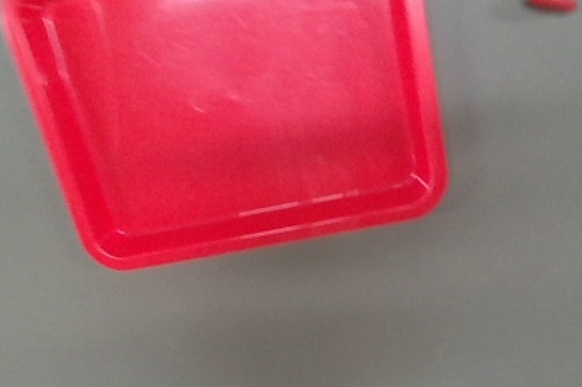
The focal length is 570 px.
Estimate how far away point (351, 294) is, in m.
0.548
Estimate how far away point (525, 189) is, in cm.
50.5
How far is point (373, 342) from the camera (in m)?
0.565
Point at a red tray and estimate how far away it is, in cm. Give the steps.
Position in the image: (229, 73)
Edges: (38, 120), (428, 42)
Size in pixels = √((428 - 38)² + (120 - 42)²) = 398 px
True size ≈ 33.0 cm
Depth = focal length × true size / size in pixels = 570 × 33.0 / 398 = 47.3 cm
